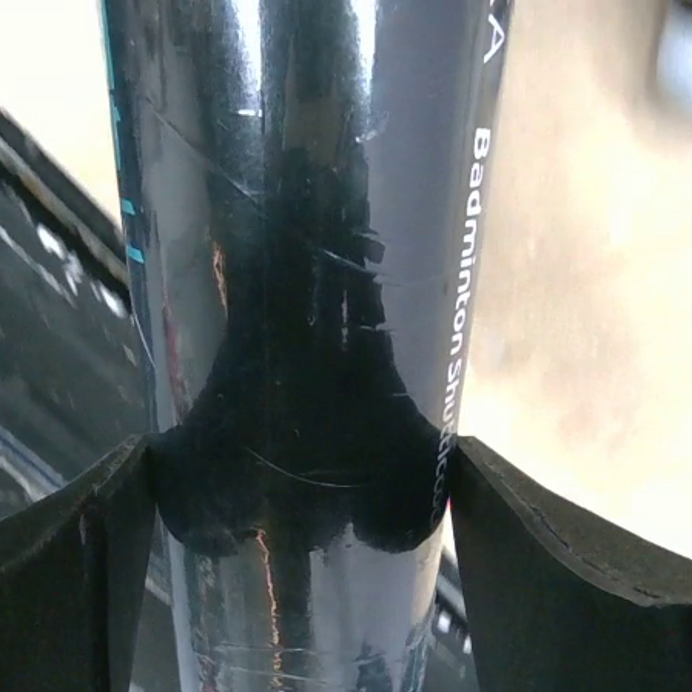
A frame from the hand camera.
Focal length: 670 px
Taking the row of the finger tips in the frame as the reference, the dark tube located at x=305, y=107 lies above it.
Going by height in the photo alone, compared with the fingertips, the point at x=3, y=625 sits lower.
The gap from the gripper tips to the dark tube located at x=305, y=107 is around 8.0 cm.
